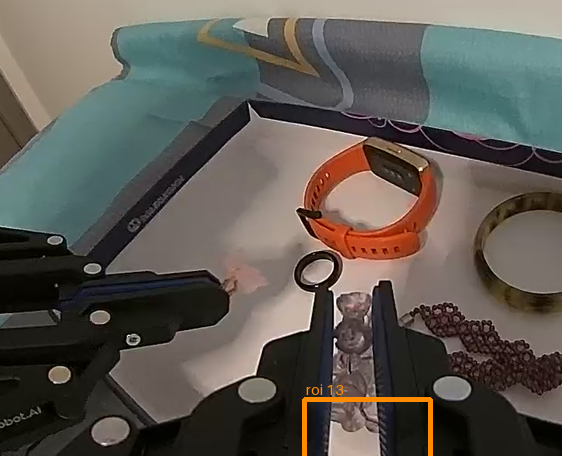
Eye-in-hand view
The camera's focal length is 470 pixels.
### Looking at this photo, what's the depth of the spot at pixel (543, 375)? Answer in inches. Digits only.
5.8

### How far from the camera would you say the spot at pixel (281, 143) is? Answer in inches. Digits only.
11.8

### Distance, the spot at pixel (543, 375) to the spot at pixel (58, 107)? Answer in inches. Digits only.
50.2

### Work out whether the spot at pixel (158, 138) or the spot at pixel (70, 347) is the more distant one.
spot at pixel (158, 138)

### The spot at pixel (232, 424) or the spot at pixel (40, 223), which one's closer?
spot at pixel (232, 424)

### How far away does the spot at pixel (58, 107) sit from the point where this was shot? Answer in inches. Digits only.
45.2

